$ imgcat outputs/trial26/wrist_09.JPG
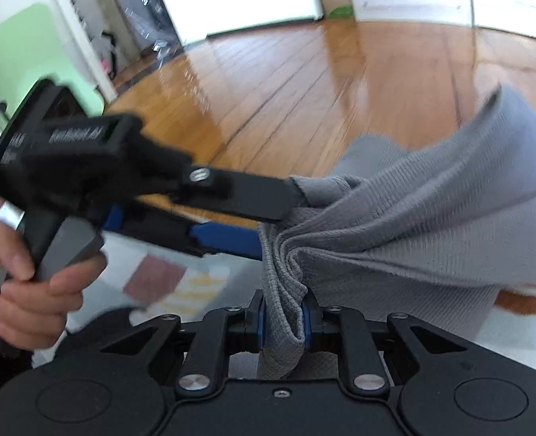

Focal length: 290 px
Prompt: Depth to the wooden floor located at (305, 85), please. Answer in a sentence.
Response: In this image, the depth of the wooden floor located at (305, 85) is roughly 19.4 in.

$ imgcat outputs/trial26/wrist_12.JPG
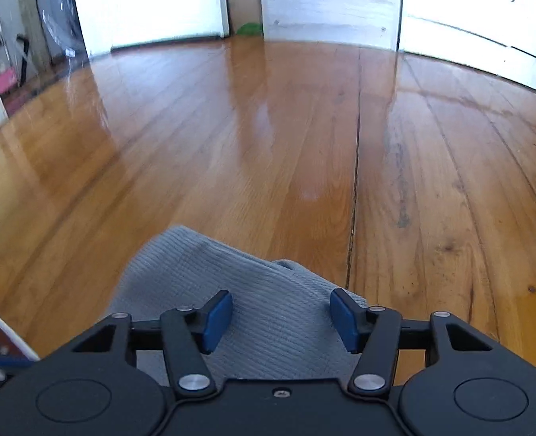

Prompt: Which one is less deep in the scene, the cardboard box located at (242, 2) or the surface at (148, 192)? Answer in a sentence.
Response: Between the cardboard box located at (242, 2) and the surface at (148, 192), the one that comes first in depth is the surface at (148, 192).

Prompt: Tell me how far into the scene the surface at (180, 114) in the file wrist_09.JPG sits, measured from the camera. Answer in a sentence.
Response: The surface at (180, 114) in the file wrist_09.JPG has a depth from the camera of 22.2 in.

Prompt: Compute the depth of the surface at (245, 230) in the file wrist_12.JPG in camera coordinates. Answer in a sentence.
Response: The camera's distance to the surface at (245, 230) in the file wrist_12.JPG comes out to 10.7 in.

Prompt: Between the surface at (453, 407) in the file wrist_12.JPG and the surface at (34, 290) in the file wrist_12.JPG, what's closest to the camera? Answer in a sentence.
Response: Between the surface at (453, 407) in the file wrist_12.JPG and the surface at (34, 290) in the file wrist_12.JPG, the one that comes first in depth is the surface at (453, 407) in the file wrist_12.JPG.

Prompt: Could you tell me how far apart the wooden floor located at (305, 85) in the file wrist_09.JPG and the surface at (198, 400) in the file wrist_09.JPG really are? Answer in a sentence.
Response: The distance from the wooden floor located at (305, 85) in the file wrist_09.JPG to the surface at (198, 400) in the file wrist_09.JPG is 20.8 in.

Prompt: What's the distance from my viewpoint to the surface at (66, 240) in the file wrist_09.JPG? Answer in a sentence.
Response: Looking through the camera, the surface at (66, 240) in the file wrist_09.JPG is about 5.6 in away.

